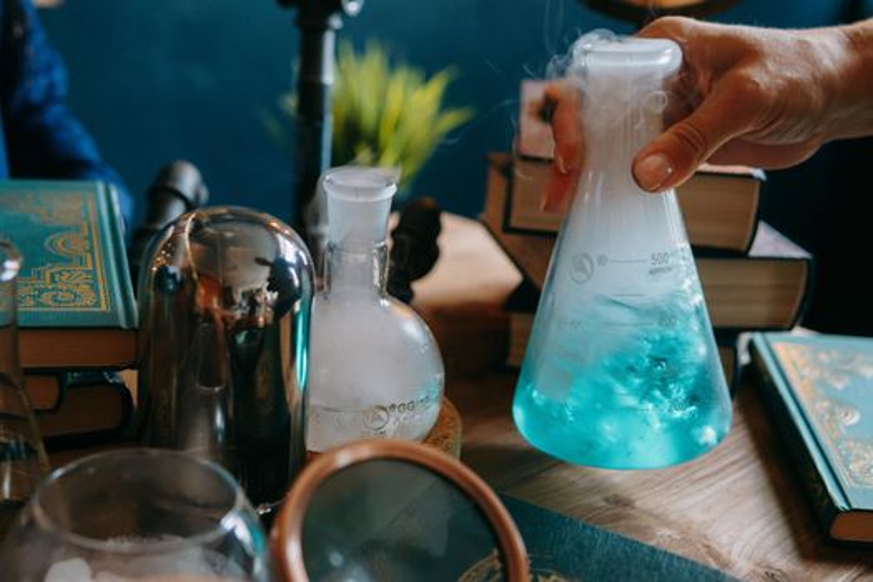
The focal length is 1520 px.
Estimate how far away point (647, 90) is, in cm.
61.7
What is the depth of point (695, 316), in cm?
65.0
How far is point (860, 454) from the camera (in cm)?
67.0
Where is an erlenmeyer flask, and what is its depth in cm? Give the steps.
Pixel: (621, 293)
Endpoints: (621, 40), (624, 466)
Size in the image = sqrt((624 - 621)^2 + (466 - 40)^2) = 426 px
Actual size: about 17.9 cm
Depth = focal length * actual size / size in the image = 1520 * 17.9 / 426 = 63.9 cm
